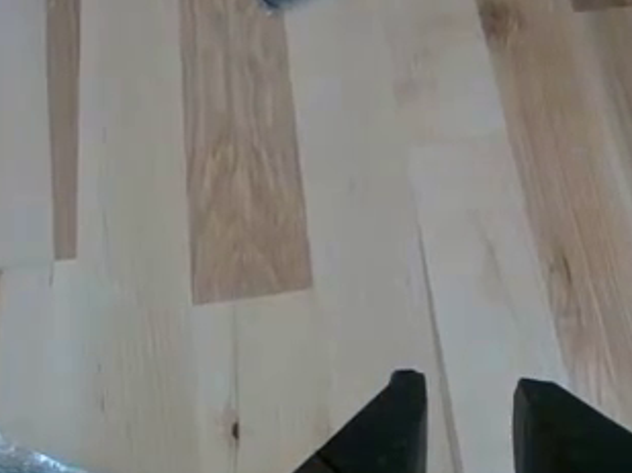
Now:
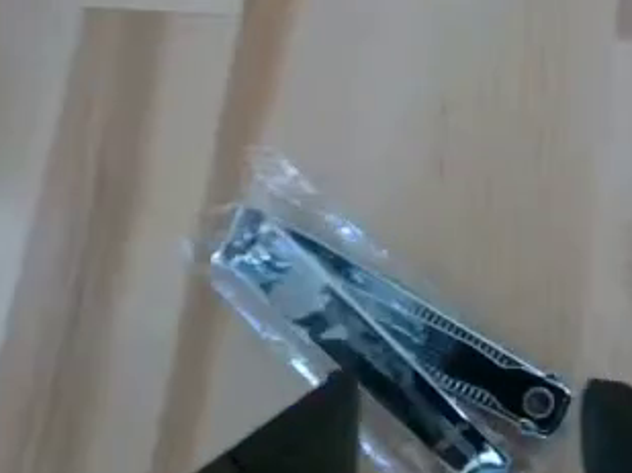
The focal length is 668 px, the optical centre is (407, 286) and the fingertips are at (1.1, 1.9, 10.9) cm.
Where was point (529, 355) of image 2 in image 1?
out of view
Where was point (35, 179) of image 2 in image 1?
out of view
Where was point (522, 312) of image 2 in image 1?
out of view
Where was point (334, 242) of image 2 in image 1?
[37, 471]
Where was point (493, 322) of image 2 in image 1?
out of view
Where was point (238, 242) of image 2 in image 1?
out of view
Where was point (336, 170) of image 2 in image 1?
[36, 424]
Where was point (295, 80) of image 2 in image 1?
out of view
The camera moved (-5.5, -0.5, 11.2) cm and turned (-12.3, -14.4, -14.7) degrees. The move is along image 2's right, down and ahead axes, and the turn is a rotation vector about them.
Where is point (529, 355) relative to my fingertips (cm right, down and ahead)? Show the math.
Match in image 1: out of view, so can't triangulate
Depth by eye ≈ 13.6 cm
Right of the camera = (x - centre x) × depth / focal length = (529 - 407) × 13.6 / 668 = 2.5 cm
Down from the camera = (y - centre y) × depth / focal length = (355 - 286) × 13.6 / 668 = 1.4 cm
Offset = (right, down, depth) - fingertips = (2.5, 1.4, 13.6) - (1.1, 1.9, 10.9) = (1.4, -0.5, 2.7) cm
Would the fingertips close on that exact spot? no
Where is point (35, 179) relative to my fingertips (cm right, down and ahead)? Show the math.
Match in image 1: out of view, so can't triangulate
Depth by eye ≈ 16.2 cm
Right of the camera = (x - centre x) × depth / focal length = (35 - 407) × 16.2 / 668 = -9.0 cm
Down from the camera = (y - centre y) × depth / focal length = (179 - 286) × 16.2 / 668 = -2.6 cm
Offset = (right, down, depth) - fingertips = (-9.0, -2.6, 16.2) - (1.1, 1.9, 10.9) = (-10.1, -4.5, 5.3) cm
Would the fingertips close on that exact spot? no
